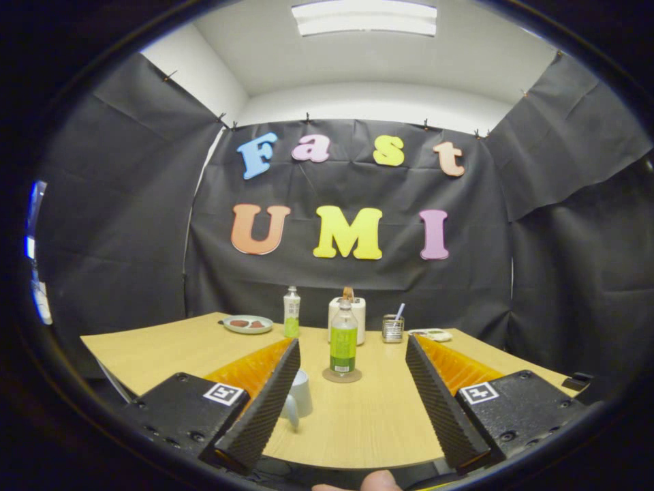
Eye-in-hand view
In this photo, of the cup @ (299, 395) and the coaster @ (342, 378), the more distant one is the coaster.
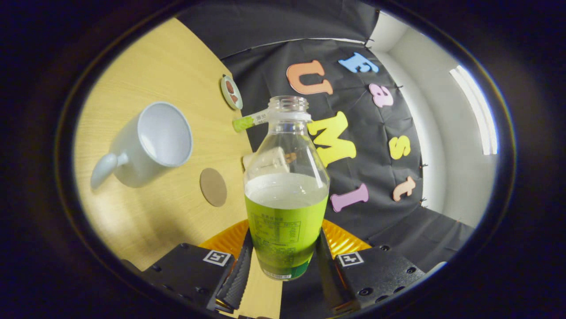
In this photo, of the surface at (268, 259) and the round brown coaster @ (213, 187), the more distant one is the round brown coaster @ (213, 187).
